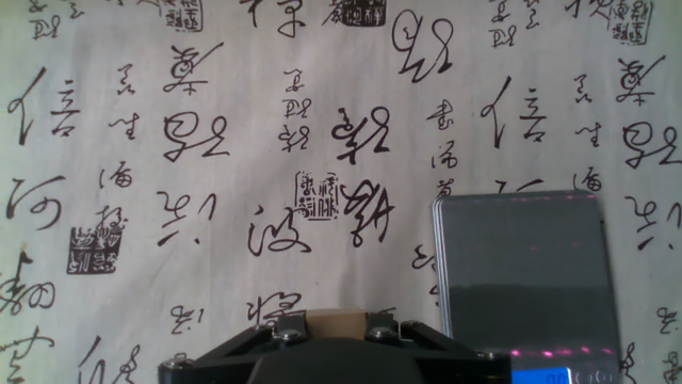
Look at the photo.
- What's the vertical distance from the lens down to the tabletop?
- 30.3 cm
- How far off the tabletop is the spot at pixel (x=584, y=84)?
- 0.0 cm
